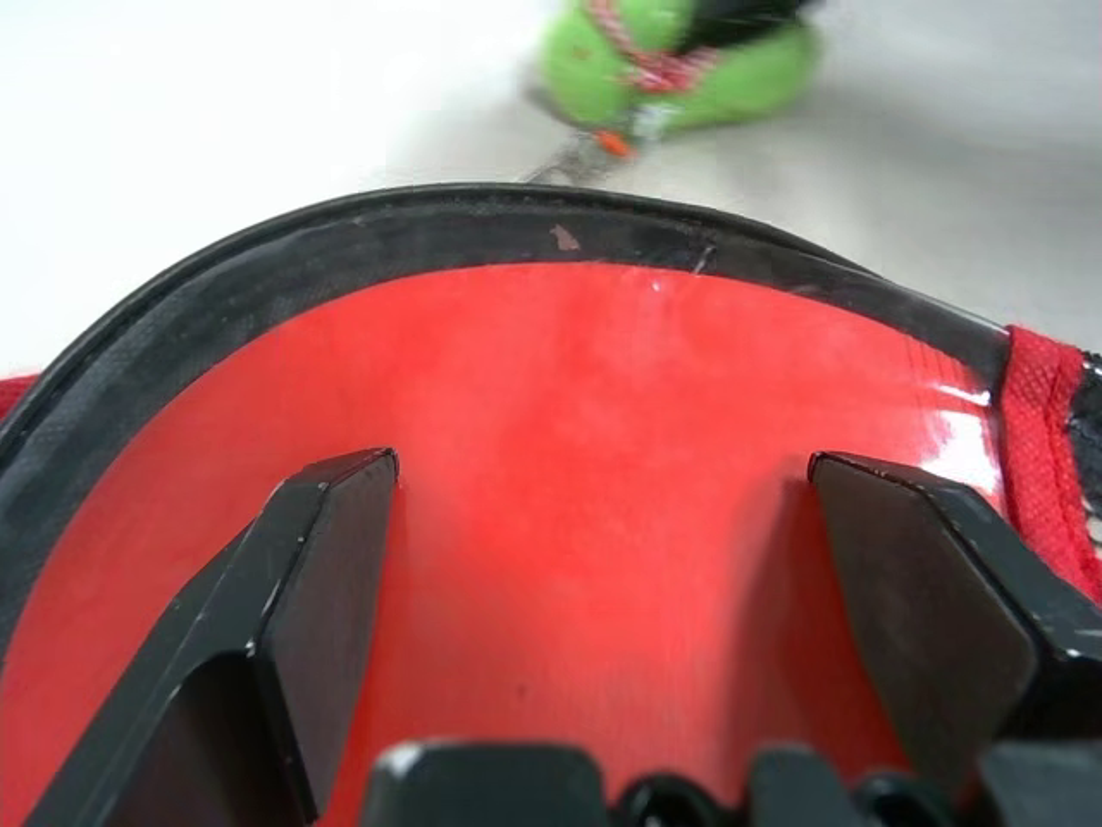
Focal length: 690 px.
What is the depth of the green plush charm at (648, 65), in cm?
19.0
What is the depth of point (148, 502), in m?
0.108
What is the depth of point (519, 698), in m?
0.091
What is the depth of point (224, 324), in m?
0.128
